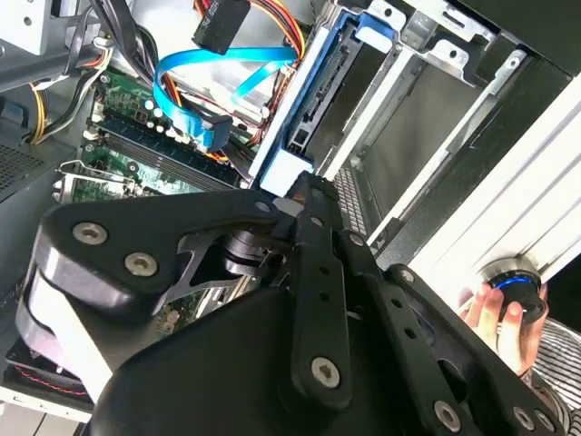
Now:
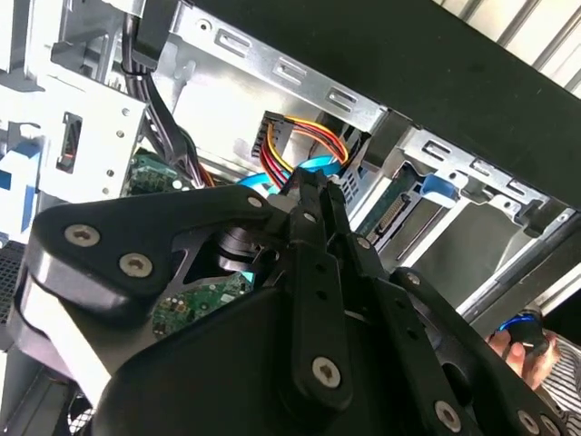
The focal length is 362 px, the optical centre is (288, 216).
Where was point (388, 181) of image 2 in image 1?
[325, 32]
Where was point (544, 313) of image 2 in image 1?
[543, 280]
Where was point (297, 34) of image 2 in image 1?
out of view
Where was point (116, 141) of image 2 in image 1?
out of view
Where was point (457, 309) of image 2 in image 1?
[408, 189]
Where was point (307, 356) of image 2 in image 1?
on the gripper
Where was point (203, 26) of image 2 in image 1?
out of view
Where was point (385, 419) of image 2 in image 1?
on the gripper
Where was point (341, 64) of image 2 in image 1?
out of view
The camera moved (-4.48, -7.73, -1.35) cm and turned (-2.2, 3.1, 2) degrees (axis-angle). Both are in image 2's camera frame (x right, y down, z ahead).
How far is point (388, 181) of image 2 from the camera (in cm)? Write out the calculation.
In image 1: (325, 32)
Lens distortion: small
Without the rotation = (325, 32) rotated by (2.2, -3.1, -2) degrees = (299, 14)
Parallax in y = 14 − 181 = -167 px
Pixels from centre = 14 − 216 = -202 px
Depth = (focal length × move down − pixels from centre × move ahead) / parallax = (362 × (-7.73) − (-202) × (-1.35)) / (-167) = (-2798.26 − 272.7) / (-167) = -3070.96 / (-167) = 18.4 cm
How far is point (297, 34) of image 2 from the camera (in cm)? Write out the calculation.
In image 1: out of view, so can't triangulate
Depth ≈ 11.9 cm
